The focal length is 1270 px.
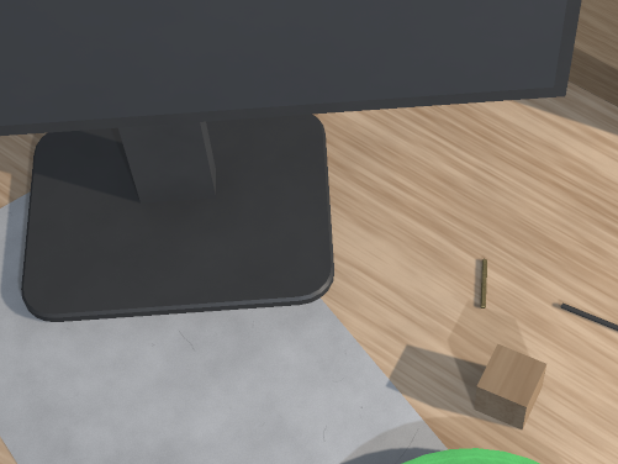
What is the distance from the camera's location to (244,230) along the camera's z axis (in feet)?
2.991

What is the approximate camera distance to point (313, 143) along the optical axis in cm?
95.1

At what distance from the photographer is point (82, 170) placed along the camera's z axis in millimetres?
950

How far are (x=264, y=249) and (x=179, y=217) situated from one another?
0.069m

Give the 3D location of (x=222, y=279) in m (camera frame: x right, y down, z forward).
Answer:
(-0.060, 0.033, 0.890)

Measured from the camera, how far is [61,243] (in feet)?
3.002

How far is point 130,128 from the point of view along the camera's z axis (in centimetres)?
85.8

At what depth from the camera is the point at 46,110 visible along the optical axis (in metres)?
0.823

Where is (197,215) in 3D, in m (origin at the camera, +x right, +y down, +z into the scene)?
(-0.080, -0.012, 0.921)

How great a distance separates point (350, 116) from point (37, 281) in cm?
26.6

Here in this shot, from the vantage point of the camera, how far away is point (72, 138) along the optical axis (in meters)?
0.967

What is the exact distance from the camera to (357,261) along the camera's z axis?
0.904 meters

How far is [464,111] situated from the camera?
0.972 meters

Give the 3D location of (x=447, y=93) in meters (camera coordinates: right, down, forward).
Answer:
(0.090, -0.090, 0.825)
